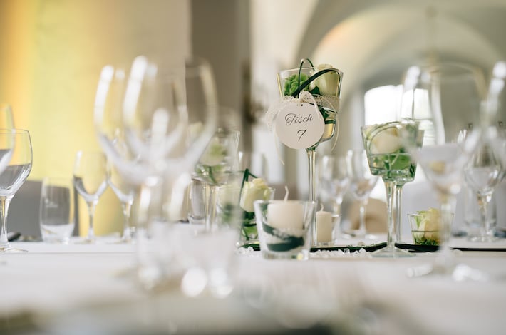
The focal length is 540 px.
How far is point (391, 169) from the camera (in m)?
0.830
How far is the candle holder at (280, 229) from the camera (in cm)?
70.1
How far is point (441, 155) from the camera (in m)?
0.575
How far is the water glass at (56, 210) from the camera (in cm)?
126.5
